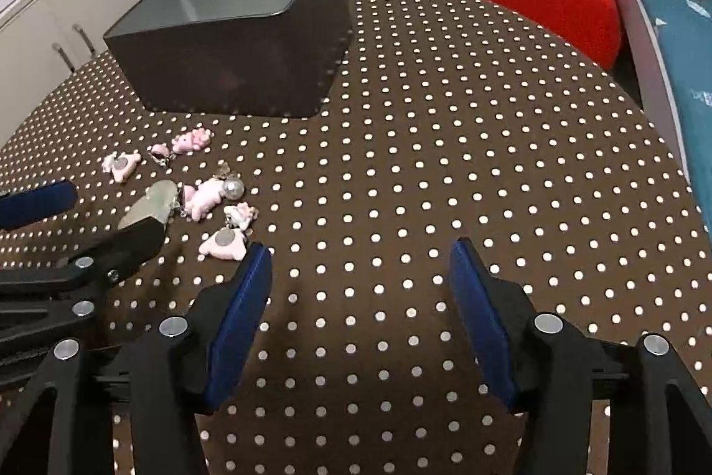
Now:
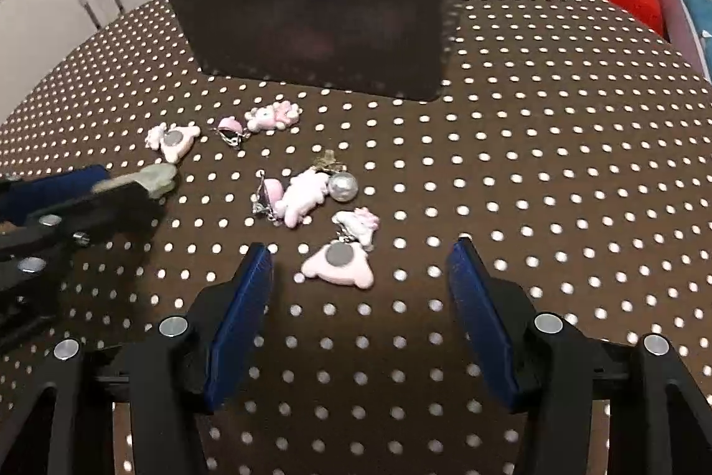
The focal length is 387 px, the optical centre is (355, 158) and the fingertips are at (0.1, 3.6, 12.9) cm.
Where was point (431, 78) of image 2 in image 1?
[309, 99]
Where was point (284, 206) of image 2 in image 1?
[190, 206]
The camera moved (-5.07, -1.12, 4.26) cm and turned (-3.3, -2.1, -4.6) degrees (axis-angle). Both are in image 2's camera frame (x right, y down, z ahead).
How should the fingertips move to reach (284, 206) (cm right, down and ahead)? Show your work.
Same point in image 1: (190, 206)
Lens distortion: too large to triangulate
Estimated depth ≈ 14.3 cm
Right of the camera = (x - centre x) · depth / focal length = (284 - 355) · 14.3 / 387 = -2.6 cm
Down from the camera = (y - centre y) · depth / focal length = (206 - 158) · 14.3 / 387 = 1.8 cm
From the fingertips = (right, down, depth) - fingertips = (-2.6, 1.8, 14.3) - (0.1, 3.6, 12.9) = (-2.7, -1.8, 1.4) cm
Is that point where the fingertips would close? no
